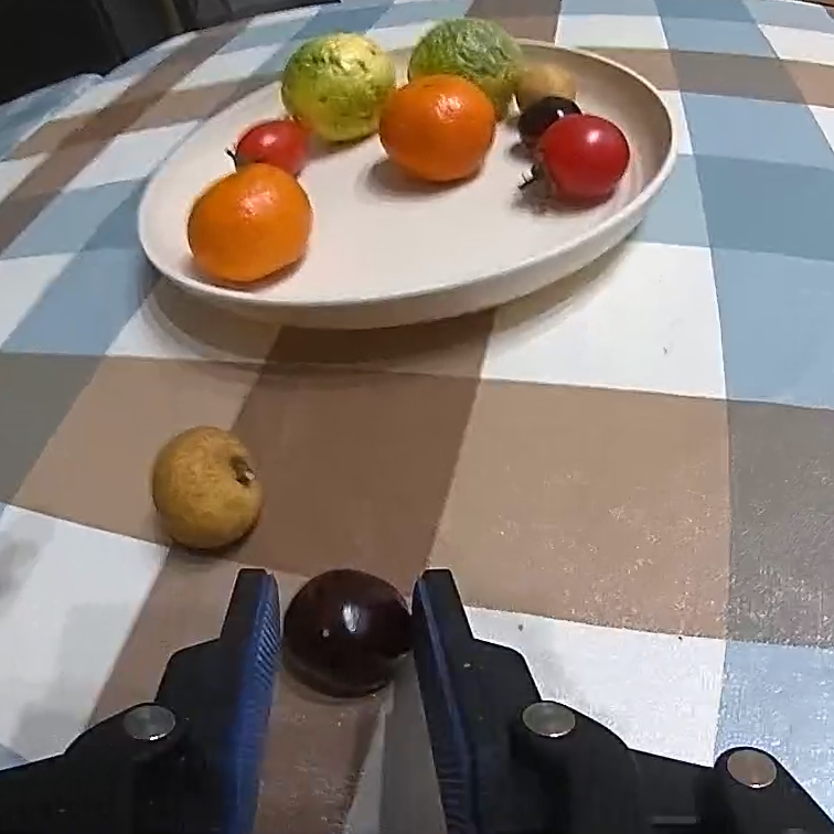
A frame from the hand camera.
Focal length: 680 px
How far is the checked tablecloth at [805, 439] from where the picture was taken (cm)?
15.9

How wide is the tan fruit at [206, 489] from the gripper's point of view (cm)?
2.9

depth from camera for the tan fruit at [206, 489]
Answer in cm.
17.0

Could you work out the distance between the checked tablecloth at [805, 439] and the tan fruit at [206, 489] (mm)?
166

